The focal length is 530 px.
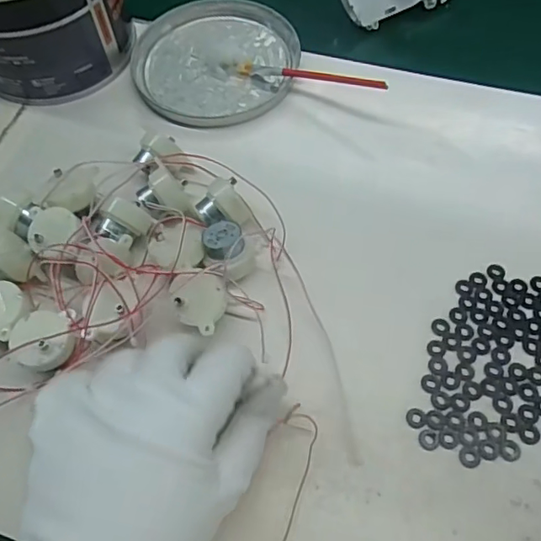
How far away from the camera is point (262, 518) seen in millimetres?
267

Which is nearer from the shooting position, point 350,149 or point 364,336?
point 364,336

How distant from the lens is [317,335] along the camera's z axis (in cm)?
30.8

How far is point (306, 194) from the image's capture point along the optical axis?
14.38 inches

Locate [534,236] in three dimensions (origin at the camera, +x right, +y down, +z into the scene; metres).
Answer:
(0.168, -0.021, 0.339)

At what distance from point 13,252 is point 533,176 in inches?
13.33

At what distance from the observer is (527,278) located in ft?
1.06

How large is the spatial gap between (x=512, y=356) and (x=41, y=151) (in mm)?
332

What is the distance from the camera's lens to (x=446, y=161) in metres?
0.37

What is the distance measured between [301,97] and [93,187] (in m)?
0.17

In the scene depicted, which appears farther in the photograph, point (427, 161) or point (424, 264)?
point (427, 161)

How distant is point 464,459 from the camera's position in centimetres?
27.5

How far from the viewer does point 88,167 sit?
13.57 inches

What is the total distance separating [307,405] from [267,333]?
48 mm

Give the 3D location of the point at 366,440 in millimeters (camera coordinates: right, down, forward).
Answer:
(51, 90, 281)

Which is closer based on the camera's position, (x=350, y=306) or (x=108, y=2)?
(x=350, y=306)

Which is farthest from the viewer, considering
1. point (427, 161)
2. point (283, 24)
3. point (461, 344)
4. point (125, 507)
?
point (283, 24)

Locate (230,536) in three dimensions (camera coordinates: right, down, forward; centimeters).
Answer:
(-2.0, 13.2, 26.3)

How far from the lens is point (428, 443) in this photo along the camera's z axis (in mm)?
279

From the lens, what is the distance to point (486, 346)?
11.97 inches

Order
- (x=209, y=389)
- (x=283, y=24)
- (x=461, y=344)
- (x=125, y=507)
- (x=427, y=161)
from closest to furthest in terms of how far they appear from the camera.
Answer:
(x=125, y=507), (x=209, y=389), (x=461, y=344), (x=427, y=161), (x=283, y=24)

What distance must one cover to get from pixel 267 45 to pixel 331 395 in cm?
28.8

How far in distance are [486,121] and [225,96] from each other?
0.19 meters
